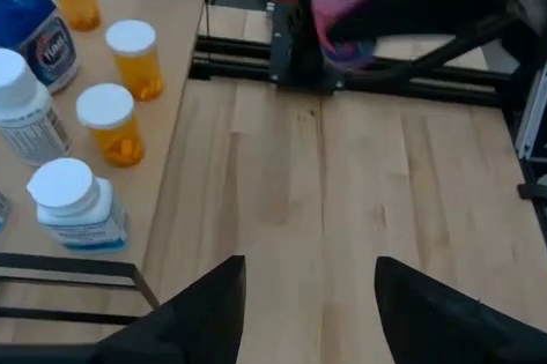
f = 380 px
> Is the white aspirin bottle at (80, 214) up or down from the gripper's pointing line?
down
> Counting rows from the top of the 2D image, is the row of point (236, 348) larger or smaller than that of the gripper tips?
larger
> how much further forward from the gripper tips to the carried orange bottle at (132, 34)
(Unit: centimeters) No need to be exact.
approx. 29 centimeters
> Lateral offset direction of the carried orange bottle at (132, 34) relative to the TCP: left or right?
left
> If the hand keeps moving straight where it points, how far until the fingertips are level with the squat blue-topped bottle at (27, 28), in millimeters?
approx. 259 millimeters
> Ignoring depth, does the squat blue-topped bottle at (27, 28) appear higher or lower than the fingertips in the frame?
higher
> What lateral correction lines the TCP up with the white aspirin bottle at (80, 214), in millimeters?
150 millimeters to the left
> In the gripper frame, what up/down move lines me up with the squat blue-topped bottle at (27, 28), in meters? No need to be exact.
0.10 meters up
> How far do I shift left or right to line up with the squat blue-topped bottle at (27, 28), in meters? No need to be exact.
0.23 meters to the left
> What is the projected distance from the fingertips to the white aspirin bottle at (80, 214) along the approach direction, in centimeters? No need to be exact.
approx. 14 centimeters
